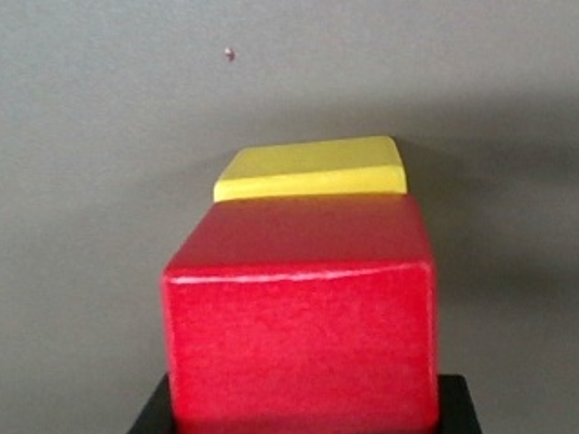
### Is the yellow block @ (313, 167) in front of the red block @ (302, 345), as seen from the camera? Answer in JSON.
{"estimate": false}

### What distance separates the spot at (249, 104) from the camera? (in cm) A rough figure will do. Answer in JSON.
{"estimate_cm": 22}

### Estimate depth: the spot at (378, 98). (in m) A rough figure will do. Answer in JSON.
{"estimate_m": 0.21}

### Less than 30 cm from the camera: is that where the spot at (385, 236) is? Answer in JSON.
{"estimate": true}

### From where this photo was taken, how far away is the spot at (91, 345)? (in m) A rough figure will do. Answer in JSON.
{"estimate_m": 0.24}

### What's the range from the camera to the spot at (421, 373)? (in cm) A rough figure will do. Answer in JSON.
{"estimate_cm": 13}

